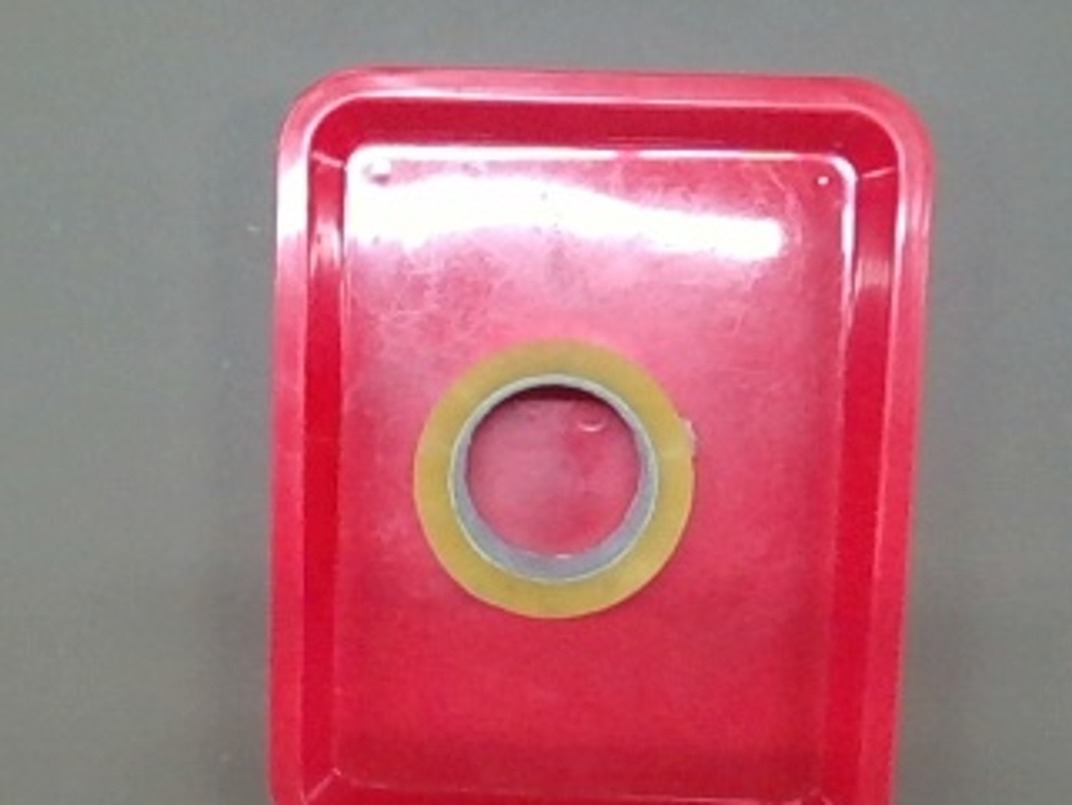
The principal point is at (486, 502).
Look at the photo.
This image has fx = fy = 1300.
Q: Output the position of the tape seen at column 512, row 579 relative to the camera: x, y, z in metres, axes x right, y down, z forward.
A: (0.011, 0.032, 0.546)
